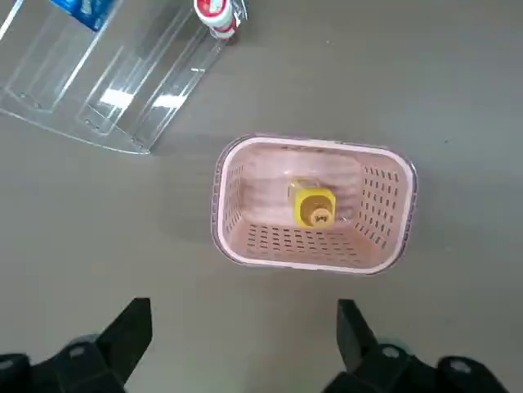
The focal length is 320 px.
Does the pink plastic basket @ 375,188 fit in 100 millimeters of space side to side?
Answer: No.
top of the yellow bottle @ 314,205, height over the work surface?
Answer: 221 millimeters.
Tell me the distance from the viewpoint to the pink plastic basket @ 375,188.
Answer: 569 millimeters.
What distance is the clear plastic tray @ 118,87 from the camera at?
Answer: 595 millimeters.
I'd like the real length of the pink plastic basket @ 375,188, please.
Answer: 296 millimeters.
